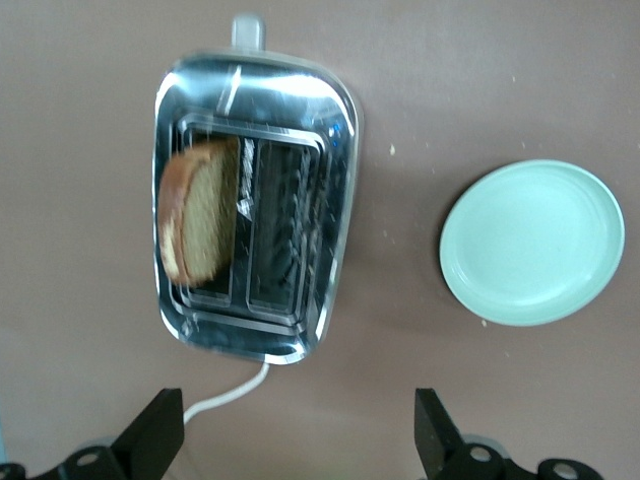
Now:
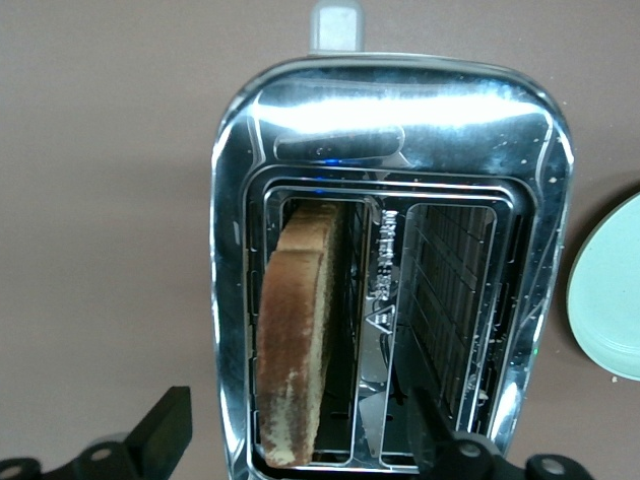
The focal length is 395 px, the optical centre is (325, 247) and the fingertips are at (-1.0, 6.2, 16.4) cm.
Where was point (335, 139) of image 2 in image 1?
[219, 98]
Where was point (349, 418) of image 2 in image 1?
[229, 272]
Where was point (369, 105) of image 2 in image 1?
[236, 79]
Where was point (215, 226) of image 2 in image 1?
[156, 140]
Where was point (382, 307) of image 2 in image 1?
[243, 198]
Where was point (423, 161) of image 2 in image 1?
[265, 116]
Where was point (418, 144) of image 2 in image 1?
[263, 105]
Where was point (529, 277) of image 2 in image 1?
[329, 191]
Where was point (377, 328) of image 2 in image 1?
[242, 213]
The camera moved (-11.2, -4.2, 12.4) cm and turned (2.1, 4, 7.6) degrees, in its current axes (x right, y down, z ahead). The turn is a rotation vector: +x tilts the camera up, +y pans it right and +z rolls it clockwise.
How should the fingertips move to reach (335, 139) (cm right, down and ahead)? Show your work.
In image 1: (219, 98)
Lens distortion: small
Without the rotation = (219, 98) rotated by (-2.1, -4, -7.6) degrees = (172, 128)
Shift in x = 172 - 335 = -163 px
Pixels from centre = 172 - 325 = -153 px
Depth = (focal length * move right - pixels from centre * move ahead) / shift = (395 * (-11.2) - (-153) * 12.4) / (-163) = (-4424 - (-1897.2)) / (-163) = -2526.8 / (-163) = 15.5 cm
Right of the camera = (x - centre x) * depth / focal length = (335 - 325) * 15.5 / 395 = 0.4 cm
Down from the camera = (y - centre y) * depth / focal length = (139 - 247) * 15.5 / 395 = -4.2 cm
From the fingertips = (right, down, depth) - fingertips = (0.4, -4.2, 15.5) - (-1.0, 6.2, 16.4) = (1.4, -10.4, -0.9) cm
Between the fingers? no
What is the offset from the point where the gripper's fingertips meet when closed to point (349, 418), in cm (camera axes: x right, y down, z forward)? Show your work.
In image 1: (229, 272)
Lens distortion: small
Without the rotation = (229, 272) rotated by (-2.1, -4, -7.6) degrees = (204, 302)
Shift in x = 204 - 349 = -145 px
Pixels from centre = 204 - 325 = -121 px
Depth = (focal length * move right - pixels from centre * move ahead) / shift = (395 * (-11.2) - (-121) * 12.4) / (-145) = (-4424 - (-1500.4)) / (-145) = -2923.6 / (-145) = 20.2 cm
Right of the camera = (x - centre x) * depth / focal length = (349 - 325) * 20.2 / 395 = 1.2 cm
Down from the camera = (y - centre y) * depth / focal length = (418 - 247) * 20.2 / 395 = 8.7 cm
From the fingertips = (right, down, depth) - fingertips = (1.2, 8.7, 20.2) - (-1.0, 6.2, 16.4) = (2.2, 2.5, 3.8) cm
Between the fingers? no
